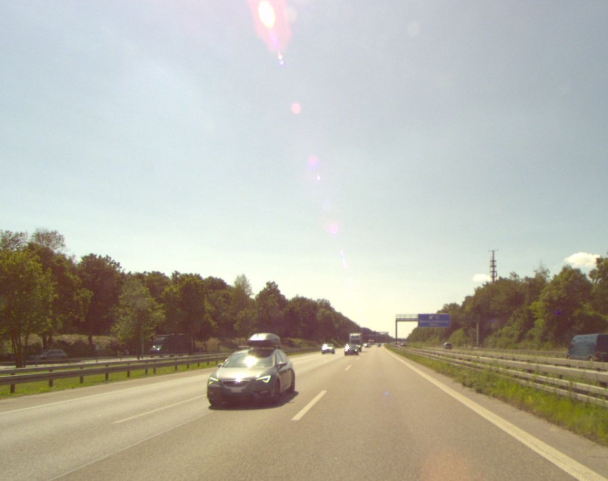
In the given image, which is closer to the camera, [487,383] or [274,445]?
[274,445]

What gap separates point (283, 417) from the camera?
1021 centimetres

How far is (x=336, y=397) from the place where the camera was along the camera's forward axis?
13.8 metres

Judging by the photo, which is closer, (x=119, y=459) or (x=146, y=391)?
(x=119, y=459)

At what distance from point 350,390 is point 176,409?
19.3 feet

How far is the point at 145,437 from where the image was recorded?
28.4ft

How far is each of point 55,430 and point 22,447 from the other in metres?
1.83

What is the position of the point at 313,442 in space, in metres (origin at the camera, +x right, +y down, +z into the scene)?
(0.15, 3.34, 7.43)

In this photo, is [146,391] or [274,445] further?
[146,391]

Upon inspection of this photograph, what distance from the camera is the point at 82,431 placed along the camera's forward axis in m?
9.73

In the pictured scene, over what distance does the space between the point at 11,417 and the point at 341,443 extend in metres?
9.57

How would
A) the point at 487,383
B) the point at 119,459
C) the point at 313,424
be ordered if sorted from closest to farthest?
the point at 119,459, the point at 313,424, the point at 487,383

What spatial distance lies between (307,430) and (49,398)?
1241 centimetres

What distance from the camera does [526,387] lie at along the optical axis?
376 inches

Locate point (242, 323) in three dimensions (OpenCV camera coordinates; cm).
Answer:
(-951, 1361, 7750)

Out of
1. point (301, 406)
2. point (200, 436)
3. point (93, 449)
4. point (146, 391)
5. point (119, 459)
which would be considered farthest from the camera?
point (146, 391)

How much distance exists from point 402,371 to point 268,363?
11.5 metres

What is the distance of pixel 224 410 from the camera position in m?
11.8

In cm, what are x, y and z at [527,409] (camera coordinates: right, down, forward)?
(466, 342, 876)

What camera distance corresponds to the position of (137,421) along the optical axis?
1066cm

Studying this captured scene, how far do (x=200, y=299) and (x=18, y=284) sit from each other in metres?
27.3

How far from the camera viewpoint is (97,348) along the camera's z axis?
3009 inches

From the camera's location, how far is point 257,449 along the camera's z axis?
23.4ft
